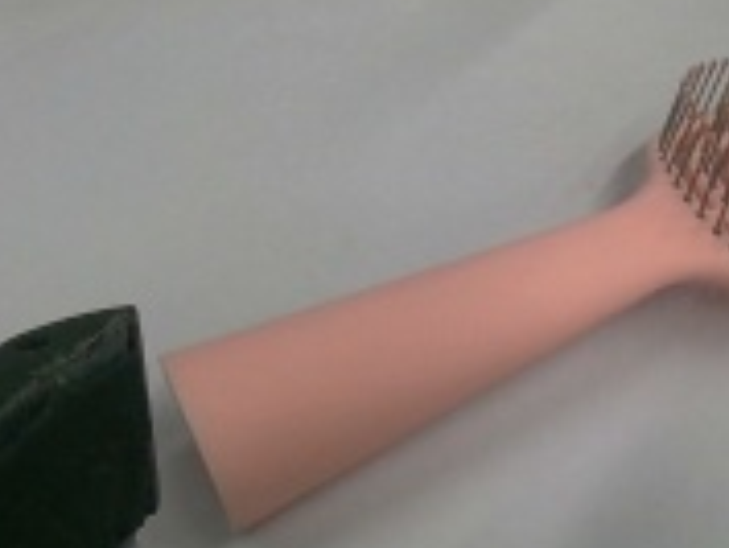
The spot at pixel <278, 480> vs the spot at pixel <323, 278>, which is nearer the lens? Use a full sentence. The spot at pixel <278, 480> and the spot at pixel <323, 278> differ in depth, and the closer of them is the spot at pixel <278, 480>.
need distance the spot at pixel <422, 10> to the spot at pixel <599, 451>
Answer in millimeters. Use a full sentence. The spot at pixel <422, 10> and the spot at pixel <599, 451> are 139 millimetres apart.
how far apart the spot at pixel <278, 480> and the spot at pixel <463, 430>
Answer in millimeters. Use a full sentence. Measured in 3D, the distance from the spot at pixel <278, 480> to the spot at pixel <463, 430> is 40 millimetres.
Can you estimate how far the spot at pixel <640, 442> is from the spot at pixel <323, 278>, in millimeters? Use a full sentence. The actual distance between the spot at pixel <323, 278> and the spot at pixel <640, 442> is close to 73 millimetres.
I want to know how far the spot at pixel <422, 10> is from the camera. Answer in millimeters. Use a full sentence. The distance between the camera and the spot at pixel <422, 10> comes out to 250 millimetres.
